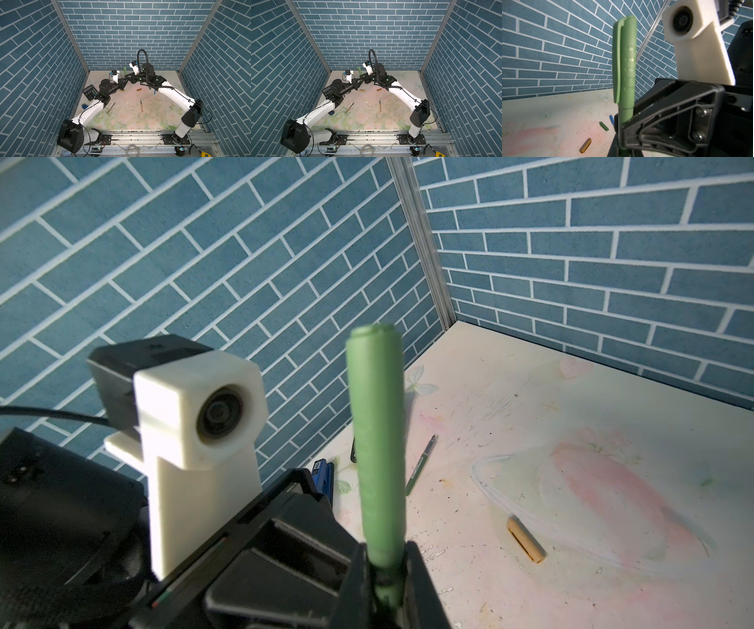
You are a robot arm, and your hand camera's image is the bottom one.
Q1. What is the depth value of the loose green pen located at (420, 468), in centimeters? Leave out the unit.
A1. 50.2

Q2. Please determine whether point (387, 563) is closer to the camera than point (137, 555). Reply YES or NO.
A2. YES

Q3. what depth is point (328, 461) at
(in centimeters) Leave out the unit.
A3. 61.9

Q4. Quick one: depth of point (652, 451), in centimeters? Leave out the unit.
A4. 36.3

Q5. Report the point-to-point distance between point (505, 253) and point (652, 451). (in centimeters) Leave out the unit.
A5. 37.4

